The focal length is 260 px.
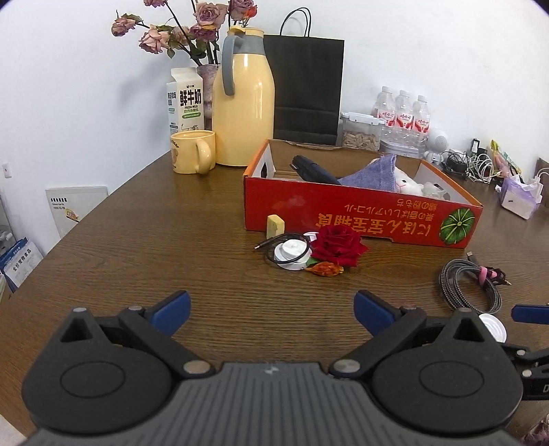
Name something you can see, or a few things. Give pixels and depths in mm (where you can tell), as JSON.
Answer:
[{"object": "black paper bag", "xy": [306, 89], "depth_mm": 579}, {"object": "tissue pack", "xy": [519, 195]}, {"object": "yellow mug", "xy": [192, 151], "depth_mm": 470}, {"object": "yellow thermos jug", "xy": [243, 100], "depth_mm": 468}, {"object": "small yellow block", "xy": [275, 226], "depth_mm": 282}]

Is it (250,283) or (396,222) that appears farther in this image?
(396,222)

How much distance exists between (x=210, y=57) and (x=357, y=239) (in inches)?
22.73

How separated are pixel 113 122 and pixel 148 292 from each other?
0.800 metres

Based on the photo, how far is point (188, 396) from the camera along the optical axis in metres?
0.047

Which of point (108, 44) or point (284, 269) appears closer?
point (284, 269)

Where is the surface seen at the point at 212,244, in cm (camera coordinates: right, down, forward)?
(-7.0, 1.7, 29.2)

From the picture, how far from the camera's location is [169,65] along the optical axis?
63.2 cm

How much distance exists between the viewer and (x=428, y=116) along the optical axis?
63.7 centimetres

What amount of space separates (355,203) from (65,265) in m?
0.360

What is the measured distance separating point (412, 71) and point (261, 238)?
0.743 meters

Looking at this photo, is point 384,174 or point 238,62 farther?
point 238,62

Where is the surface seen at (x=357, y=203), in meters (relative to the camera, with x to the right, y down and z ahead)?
(0.097, -0.030, 0.283)

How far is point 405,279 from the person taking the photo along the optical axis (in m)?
0.251

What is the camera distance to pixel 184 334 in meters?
0.186

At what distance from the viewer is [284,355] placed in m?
0.176

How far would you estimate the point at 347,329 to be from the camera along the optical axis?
19.7 centimetres

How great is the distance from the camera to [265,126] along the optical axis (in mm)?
520
